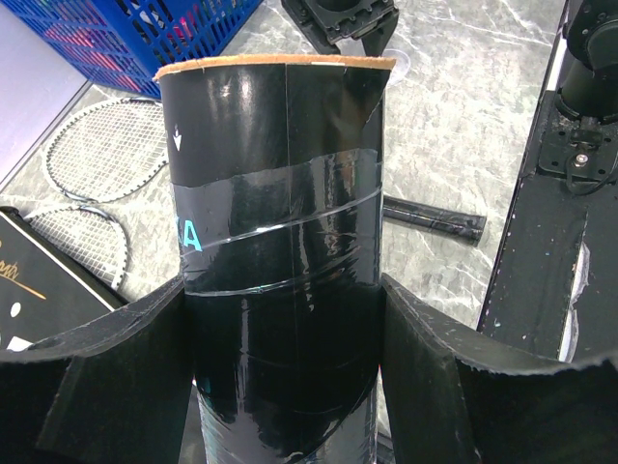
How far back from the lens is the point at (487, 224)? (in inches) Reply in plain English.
Depth: 14.8 inches.

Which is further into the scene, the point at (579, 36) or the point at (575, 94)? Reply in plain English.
Farther: the point at (575, 94)

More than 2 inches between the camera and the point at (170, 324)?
Yep

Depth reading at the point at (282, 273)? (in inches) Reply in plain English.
The camera is 3.8 inches from the point at (282, 273).

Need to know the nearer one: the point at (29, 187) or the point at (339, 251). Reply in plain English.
The point at (339, 251), it seems.

